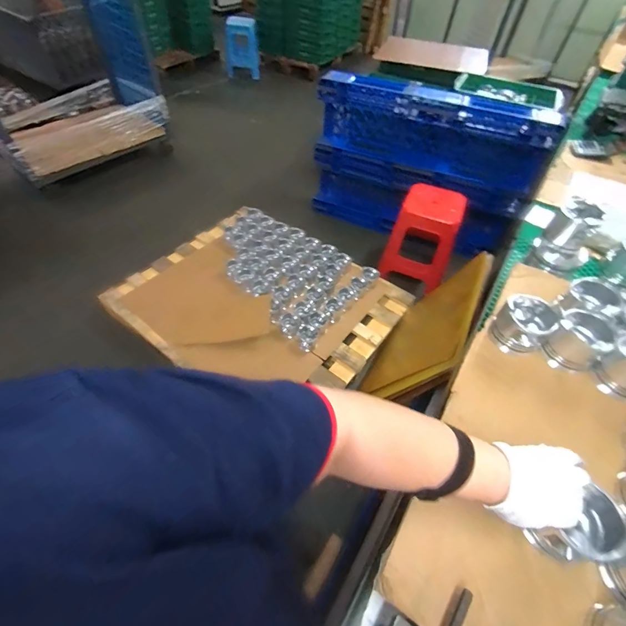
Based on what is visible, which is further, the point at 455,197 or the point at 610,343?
the point at 455,197

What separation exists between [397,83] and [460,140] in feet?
1.687

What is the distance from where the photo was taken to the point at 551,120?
1775 mm

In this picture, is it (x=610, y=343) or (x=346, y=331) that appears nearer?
(x=610, y=343)

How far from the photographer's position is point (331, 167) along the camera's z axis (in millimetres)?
2539

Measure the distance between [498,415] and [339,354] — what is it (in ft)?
3.503

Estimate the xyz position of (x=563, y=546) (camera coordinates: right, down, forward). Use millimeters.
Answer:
(317, 296, 431)

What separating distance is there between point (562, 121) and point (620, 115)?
26.1 centimetres

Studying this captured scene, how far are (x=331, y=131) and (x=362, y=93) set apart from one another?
32.7 cm

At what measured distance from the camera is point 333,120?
7.341 feet

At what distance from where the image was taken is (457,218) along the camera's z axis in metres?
1.798

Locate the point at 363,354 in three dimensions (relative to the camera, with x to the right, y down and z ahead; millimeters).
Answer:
(247, 201, 1654)

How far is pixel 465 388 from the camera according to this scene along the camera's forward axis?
613 mm

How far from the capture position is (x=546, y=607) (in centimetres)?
43.7

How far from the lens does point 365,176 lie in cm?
259.3

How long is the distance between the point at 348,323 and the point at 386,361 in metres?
0.277

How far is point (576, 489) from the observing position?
394 millimetres

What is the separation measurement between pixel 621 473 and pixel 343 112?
7.413 ft

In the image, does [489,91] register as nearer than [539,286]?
No

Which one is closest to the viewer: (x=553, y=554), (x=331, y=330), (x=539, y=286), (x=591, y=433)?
(x=553, y=554)

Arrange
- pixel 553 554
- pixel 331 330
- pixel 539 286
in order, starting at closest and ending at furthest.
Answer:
pixel 553 554 → pixel 539 286 → pixel 331 330

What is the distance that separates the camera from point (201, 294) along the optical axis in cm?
188.3

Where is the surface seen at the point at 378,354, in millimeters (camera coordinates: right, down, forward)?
(336, 216, 1754)
